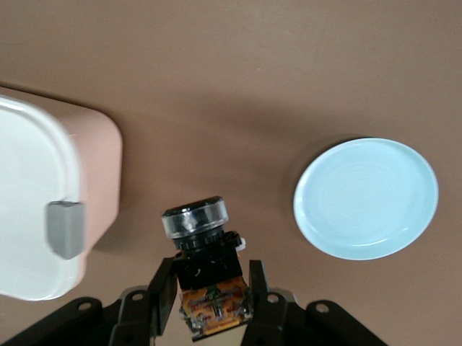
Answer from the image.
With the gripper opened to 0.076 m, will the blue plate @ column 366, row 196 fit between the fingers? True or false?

False

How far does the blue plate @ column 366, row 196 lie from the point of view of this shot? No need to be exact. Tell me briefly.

The distance between the lens and the blue plate @ column 366, row 196 is 39 cm.

